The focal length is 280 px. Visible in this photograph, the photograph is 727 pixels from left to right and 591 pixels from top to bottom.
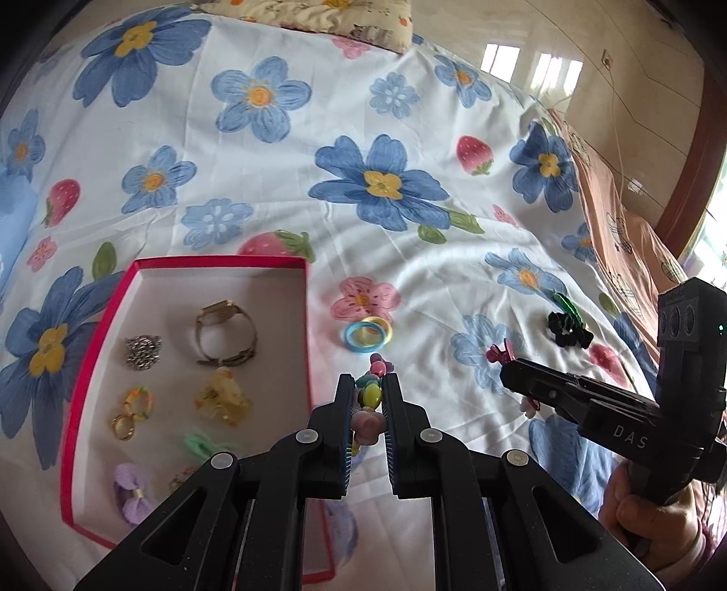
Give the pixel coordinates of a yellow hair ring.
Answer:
[367,333]

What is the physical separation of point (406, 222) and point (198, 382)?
39.5cm

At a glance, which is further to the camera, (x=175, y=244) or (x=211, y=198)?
(x=211, y=198)

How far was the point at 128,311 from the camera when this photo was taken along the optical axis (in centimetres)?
21.6

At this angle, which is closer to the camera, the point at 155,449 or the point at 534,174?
the point at 155,449

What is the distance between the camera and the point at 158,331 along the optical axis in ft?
0.705

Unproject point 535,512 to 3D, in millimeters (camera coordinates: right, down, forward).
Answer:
(39, 47, 45)

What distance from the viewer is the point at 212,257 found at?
0.866 ft

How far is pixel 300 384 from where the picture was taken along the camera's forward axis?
0.219 metres

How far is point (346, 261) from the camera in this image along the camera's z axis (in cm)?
35.4

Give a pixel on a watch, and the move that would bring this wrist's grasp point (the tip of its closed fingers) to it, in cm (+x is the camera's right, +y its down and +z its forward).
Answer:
(225, 331), offset (-13.3, -1.6, 10.6)

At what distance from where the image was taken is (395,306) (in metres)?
0.319

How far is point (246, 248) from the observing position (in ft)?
1.107

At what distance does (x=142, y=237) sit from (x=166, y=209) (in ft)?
0.196

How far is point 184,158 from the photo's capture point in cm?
35.0

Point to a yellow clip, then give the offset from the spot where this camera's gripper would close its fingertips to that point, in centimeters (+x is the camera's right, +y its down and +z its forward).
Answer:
(223, 402), offset (-10.4, 3.0, 4.5)

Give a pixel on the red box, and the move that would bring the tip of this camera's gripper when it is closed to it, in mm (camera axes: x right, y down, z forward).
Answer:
(279, 327), offset (-83, -20, 123)

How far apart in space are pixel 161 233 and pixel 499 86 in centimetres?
84.9

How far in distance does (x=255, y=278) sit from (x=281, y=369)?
11.4 cm

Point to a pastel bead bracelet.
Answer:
(370, 395)

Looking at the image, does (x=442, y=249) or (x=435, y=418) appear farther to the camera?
(x=442, y=249)

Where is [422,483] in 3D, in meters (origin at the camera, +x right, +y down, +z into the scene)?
(0.015, 0.048, 0.066)

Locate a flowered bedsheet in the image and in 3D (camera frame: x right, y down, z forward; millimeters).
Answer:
(409, 254), at (57, -79, 381)
